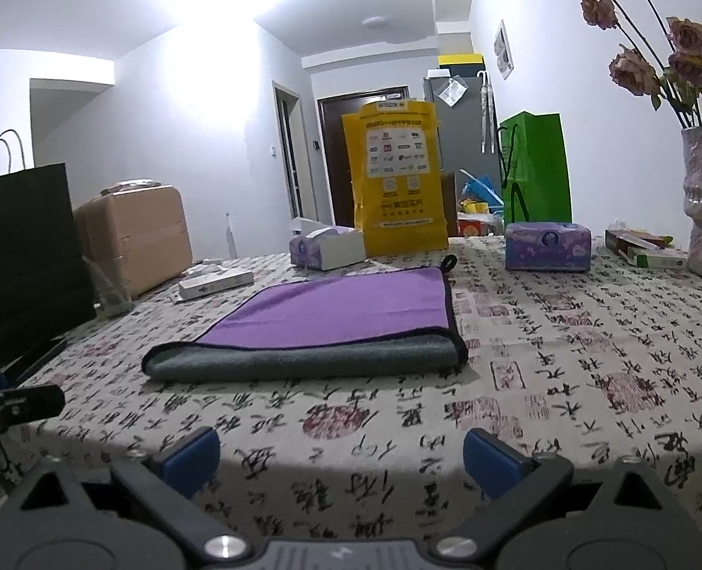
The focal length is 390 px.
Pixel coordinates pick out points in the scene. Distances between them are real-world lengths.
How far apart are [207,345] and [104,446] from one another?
0.145m

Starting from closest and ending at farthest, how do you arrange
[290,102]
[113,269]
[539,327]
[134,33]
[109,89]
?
[539,327] → [113,269] → [134,33] → [109,89] → [290,102]

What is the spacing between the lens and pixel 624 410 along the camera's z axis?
0.199 m

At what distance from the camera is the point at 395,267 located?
666 mm

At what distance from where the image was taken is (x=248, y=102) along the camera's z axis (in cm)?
299.2

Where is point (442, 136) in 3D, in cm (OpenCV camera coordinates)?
(75.0, -125.3, 305.6)

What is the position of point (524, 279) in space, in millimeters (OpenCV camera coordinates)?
(240, -13, 510)

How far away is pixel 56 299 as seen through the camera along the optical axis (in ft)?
1.853

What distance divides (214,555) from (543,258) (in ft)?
1.869

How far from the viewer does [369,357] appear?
299 mm

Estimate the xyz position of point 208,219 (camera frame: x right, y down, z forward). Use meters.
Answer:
(-1.164, -0.562, 3.085)

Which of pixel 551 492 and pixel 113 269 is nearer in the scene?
pixel 551 492

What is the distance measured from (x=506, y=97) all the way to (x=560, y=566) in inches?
114.65

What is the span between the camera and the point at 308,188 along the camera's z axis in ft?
14.557

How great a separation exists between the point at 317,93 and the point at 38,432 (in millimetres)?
5120

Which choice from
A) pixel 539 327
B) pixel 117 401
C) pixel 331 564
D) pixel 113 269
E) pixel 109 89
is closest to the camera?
pixel 331 564

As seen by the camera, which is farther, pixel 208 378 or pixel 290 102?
pixel 290 102

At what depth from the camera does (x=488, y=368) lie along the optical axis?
0.927 feet

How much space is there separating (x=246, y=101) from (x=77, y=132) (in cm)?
186.5

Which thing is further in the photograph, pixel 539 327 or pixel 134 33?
pixel 134 33

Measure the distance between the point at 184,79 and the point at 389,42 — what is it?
2.552m

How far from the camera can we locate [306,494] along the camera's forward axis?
0.653ft

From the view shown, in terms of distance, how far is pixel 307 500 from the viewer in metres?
0.199
